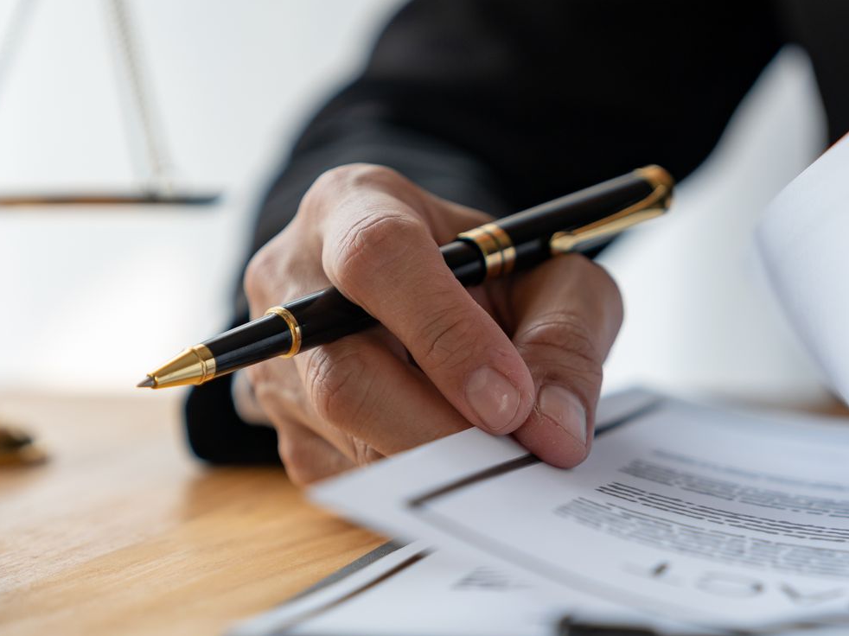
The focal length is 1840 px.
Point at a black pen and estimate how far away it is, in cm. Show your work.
Position in the image: (462, 261)
Opposite edges: (143, 385), (672, 181)
Size in pixels = sqrt((672 - 143)^2 + (385 - 181)^2) = 567 px
True size: about 15.0 cm
Distance = focal length * true size / size in pixels = 1840 * 15.0 / 567 = 48.7 cm
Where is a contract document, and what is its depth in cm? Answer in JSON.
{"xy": [697, 522], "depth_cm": 38.8}
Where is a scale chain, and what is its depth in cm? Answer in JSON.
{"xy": [116, 19], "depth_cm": 68.6}
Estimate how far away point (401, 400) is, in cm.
45.5
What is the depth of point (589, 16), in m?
0.798
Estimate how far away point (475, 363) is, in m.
0.436
